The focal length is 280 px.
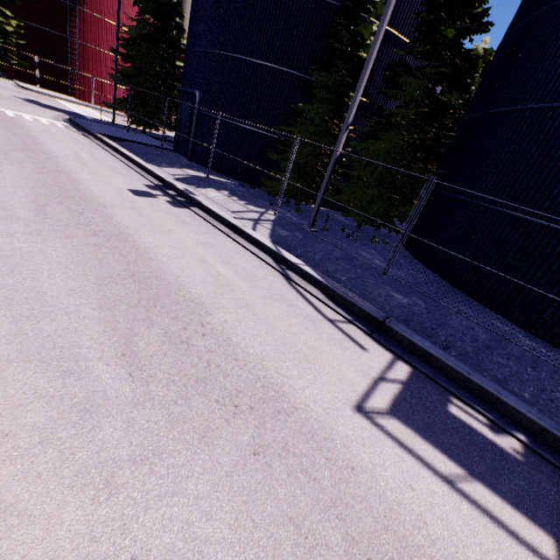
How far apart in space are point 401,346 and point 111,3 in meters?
48.0

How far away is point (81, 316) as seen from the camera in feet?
12.5

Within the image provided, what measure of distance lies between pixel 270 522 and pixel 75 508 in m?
1.53

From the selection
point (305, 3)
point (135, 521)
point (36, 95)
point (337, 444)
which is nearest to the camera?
point (135, 521)

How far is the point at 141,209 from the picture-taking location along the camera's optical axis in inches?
319

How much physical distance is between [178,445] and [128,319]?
2.05 meters

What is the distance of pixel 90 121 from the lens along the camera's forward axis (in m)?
19.7

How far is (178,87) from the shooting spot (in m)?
18.2

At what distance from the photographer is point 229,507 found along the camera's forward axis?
7.89 ft

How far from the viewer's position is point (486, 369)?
607 cm

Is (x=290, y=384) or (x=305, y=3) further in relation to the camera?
(x=305, y=3)

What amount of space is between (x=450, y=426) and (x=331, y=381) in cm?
183

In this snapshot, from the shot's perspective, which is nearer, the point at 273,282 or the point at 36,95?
the point at 273,282

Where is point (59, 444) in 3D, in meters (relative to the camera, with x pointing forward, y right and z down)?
(2.43, -1.92, 1.43)

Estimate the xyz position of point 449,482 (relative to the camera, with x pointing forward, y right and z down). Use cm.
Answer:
(326, 197, 236)

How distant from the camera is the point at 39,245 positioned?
4.99m

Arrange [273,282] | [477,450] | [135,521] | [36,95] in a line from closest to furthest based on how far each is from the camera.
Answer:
[135,521], [477,450], [273,282], [36,95]

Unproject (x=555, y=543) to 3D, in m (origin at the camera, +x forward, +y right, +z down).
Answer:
(2.99, 2.94, 2.82)

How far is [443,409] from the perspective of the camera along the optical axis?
435 centimetres

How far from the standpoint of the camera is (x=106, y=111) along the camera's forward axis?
32.5 metres

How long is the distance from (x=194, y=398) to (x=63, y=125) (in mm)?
20560

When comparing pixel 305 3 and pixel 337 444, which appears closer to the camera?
pixel 337 444

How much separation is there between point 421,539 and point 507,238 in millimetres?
9526
